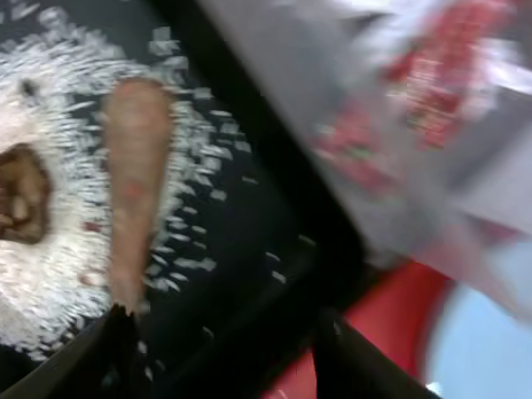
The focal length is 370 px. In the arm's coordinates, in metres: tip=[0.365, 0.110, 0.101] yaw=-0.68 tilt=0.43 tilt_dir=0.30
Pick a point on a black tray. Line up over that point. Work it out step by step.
Black tray: pixel (247, 250)
Spot straight below the gripper: (170, 234)
Gap right in the picture ≈ 0.044 m
Gap up in the picture ≈ -0.010 m
Picture right, in the arm's axes = (cos(yaw), sin(yaw)) = (cos(-0.68), sin(-0.68)) = (0.778, -0.629)
Picture up, in the arm's axes = (-sin(yaw), cos(yaw)) = (0.629, 0.778)
Move = gap right · picture right + gap up · picture up = 0.044 · (0.778, -0.629) + (-0.010) · (0.629, 0.778) = (0.028, -0.035) m
Goal = tip + move = (0.365, 0.110) + (0.028, -0.035) = (0.393, 0.075) m
Length of the move = √(0.028² + (-0.035)²) = 0.045 m
Lined up before moving (within 0.02 m)? 0.045 ≥ 0.02, so no
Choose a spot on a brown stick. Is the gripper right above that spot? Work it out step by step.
Brown stick: pixel (138, 182)
Spot straight below the gripper: (170, 234)
Gap right in the picture ≈ -0.018 m
Gap up in the picture ≈ 0.030 m
Picture right, in the arm's axes = (cos(yaw), sin(yaw)) = (cos(-0.68), sin(-0.68)) = (0.778, -0.629)
Picture up, in the arm's axes = (-sin(yaw), cos(yaw)) = (0.629, 0.778)
Move = gap right · picture right + gap up · picture up = -0.018 · (0.778, -0.629) + 0.030 · (0.629, 0.778) = (0.005, 0.035) m
Goal = tip + move = (0.365, 0.110) + (0.005, 0.035) = (0.370, 0.145) m
Length of the move = √(0.005² + 0.035²) = 0.035 m
Lined up (within 0.02 m)? 0.035 ≥ 0.02, so no
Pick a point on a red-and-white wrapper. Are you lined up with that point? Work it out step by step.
Red-and-white wrapper: pixel (430, 79)
Spot straight below the gripper: (170, 234)
Gap right in the picture ≈ 0.139 m
Gap up in the picture ≈ 0.088 m
Picture right, in the arm's axes = (cos(yaw), sin(yaw)) = (cos(-0.68), sin(-0.68)) = (0.778, -0.629)
Picture up, in the arm's axes = (-sin(yaw), cos(yaw)) = (0.629, 0.778)
Move = gap right · picture right + gap up · picture up = 0.139 · (0.778, -0.629) + 0.088 · (0.629, 0.778) = (0.163, -0.019) m
Goal = tip + move = (0.365, 0.110) + (0.163, -0.019) = (0.528, 0.091) m
Length of the move = √(0.163² + (-0.019)²) = 0.164 m
Lined up (within 0.02 m)? 0.164 ≥ 0.02, so no
